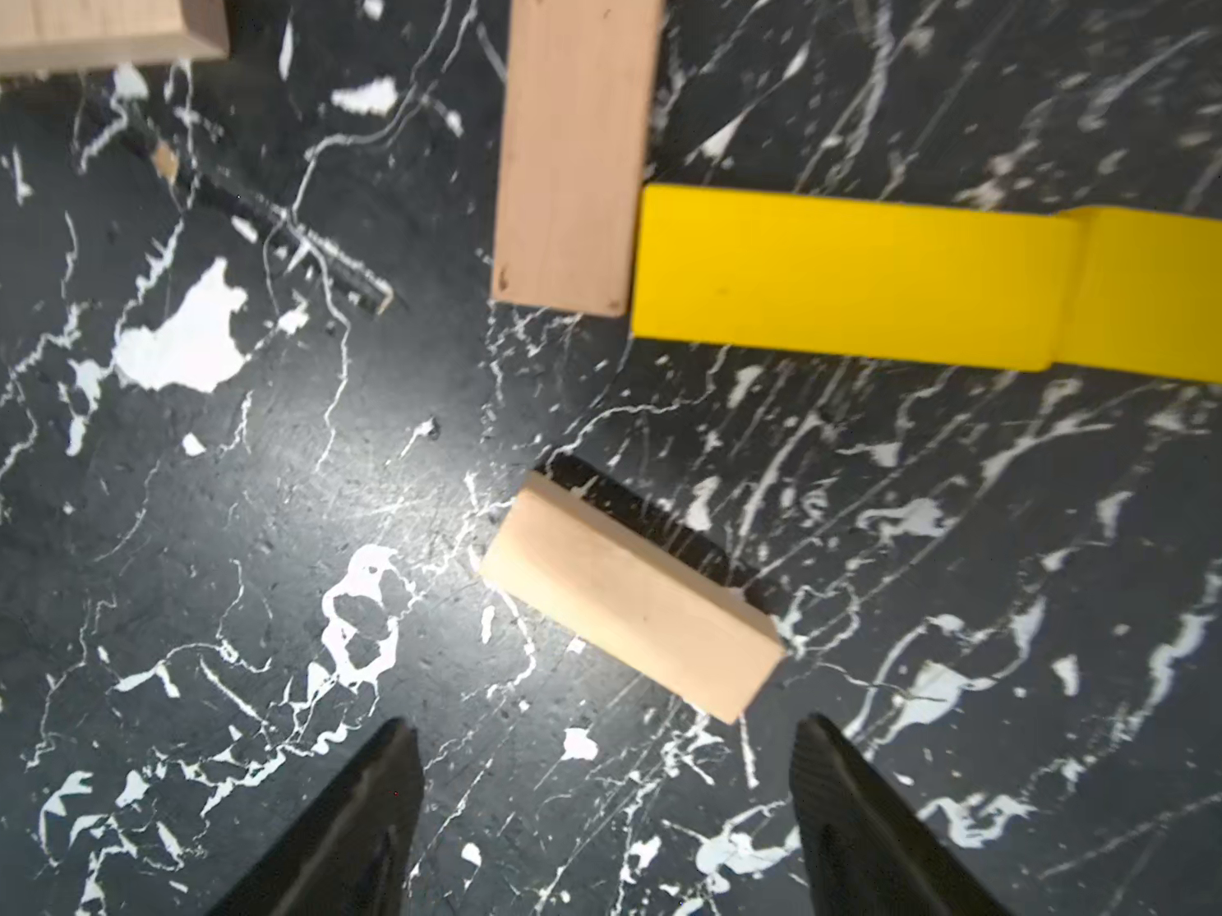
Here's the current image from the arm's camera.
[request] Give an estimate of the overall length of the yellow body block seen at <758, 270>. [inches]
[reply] 3.5 inches.
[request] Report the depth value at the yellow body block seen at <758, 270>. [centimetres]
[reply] 11.6 centimetres.
